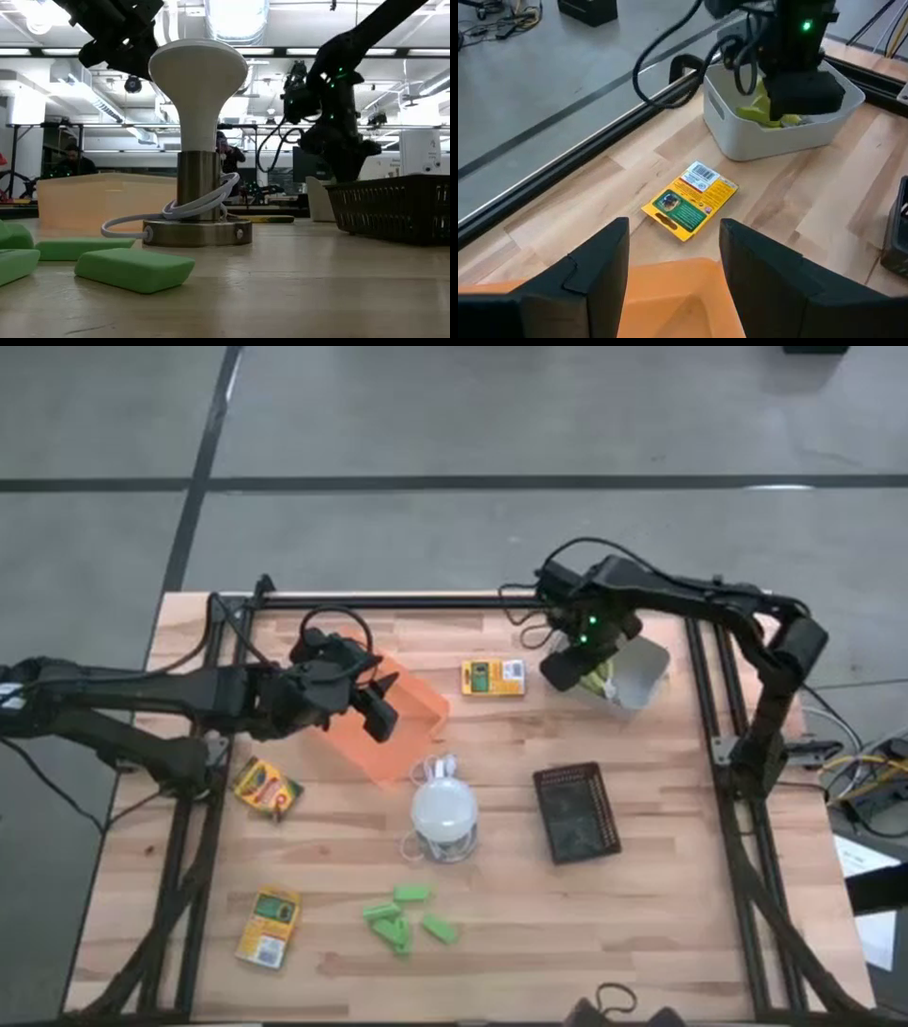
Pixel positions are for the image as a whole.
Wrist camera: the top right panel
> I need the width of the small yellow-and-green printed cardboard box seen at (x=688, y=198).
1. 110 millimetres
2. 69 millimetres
2
